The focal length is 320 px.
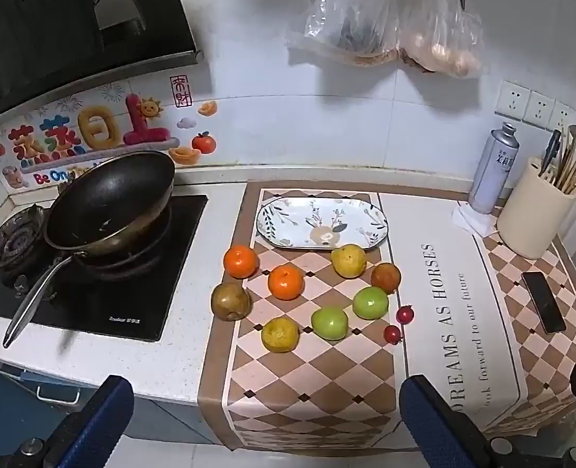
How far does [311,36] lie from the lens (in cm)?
45.6

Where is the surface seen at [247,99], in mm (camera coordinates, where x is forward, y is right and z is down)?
(686, -87, -308)

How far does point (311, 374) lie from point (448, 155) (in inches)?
24.91

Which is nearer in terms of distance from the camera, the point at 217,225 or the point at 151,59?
the point at 151,59

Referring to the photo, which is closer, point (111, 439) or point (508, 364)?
point (111, 439)

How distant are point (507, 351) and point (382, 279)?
28.7 cm

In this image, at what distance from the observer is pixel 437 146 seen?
731mm

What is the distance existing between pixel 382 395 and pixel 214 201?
1.897 ft

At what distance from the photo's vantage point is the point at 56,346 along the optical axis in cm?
49.4

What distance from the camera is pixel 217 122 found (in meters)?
0.729

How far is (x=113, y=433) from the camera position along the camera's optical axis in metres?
0.078

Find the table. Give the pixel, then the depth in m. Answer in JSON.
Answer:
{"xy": [180, 378], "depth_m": 0.461}

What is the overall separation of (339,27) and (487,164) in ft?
1.571

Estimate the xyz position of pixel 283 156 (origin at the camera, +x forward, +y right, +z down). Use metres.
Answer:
(0.794, -0.011, -0.196)

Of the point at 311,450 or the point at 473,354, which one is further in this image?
the point at 311,450

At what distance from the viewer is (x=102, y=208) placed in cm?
68.0

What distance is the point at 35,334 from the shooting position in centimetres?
51.2

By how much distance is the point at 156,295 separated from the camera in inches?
22.70
